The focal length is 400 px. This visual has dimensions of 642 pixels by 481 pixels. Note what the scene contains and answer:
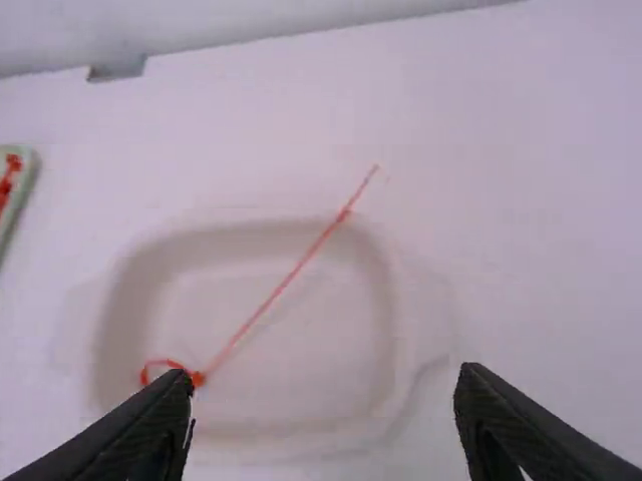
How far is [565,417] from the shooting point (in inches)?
8.70

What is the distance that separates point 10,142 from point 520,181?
0.479 metres

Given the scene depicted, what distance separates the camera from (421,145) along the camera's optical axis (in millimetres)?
326

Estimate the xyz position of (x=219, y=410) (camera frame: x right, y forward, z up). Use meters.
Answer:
(-0.065, 0.245, -0.104)

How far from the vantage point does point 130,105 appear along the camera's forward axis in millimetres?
399

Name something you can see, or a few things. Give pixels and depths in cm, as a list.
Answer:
- white dish (402,300): 22.9 cm

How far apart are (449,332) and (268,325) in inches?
4.70

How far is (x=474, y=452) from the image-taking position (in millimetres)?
84

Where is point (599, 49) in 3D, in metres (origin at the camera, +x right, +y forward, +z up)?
(0.252, 0.354, 0.178)

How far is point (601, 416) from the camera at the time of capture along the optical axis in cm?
22.0

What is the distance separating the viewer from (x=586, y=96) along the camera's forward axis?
330 millimetres

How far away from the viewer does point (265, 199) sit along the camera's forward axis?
12.57 inches

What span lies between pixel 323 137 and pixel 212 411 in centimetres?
23.2

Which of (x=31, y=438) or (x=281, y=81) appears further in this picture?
(x=281, y=81)

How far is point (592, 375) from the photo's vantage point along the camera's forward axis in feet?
0.754

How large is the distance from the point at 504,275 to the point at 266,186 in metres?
0.193

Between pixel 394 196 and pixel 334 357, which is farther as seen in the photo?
pixel 394 196

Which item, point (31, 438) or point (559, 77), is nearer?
point (31, 438)
